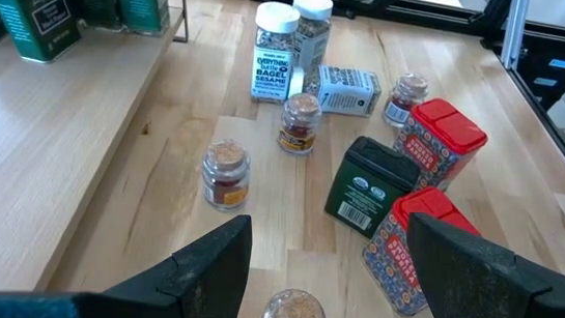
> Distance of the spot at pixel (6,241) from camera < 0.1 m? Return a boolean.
False
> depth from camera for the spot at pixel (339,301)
0.265 m
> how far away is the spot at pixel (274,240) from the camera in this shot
0.294 m
